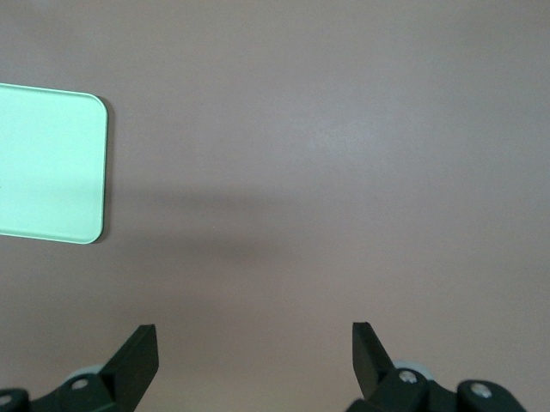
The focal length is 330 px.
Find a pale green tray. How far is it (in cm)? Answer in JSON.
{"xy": [52, 129], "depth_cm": 57.7}
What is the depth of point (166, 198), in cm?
59.5
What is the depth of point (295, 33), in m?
0.551
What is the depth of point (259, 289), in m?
0.615
